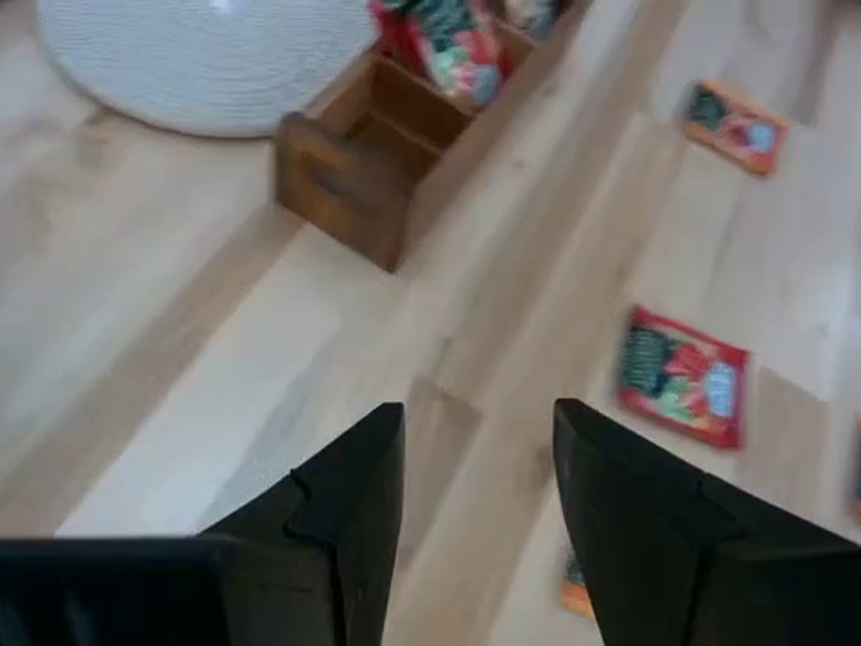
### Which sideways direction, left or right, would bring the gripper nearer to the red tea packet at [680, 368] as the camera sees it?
right

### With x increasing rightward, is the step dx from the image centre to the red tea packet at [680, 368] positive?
yes

